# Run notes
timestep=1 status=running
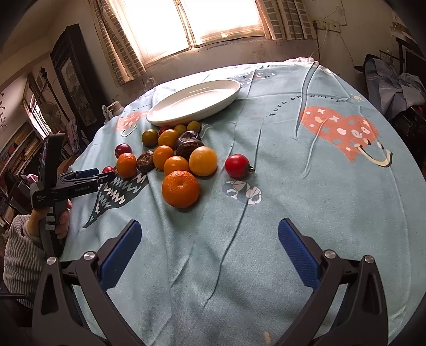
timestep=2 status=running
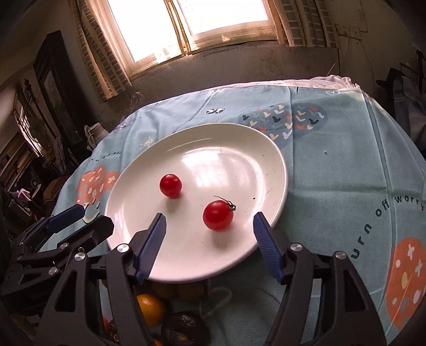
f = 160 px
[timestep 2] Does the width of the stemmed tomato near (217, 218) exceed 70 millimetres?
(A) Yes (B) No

B

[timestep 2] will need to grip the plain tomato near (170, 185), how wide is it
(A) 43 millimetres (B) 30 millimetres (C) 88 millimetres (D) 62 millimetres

B

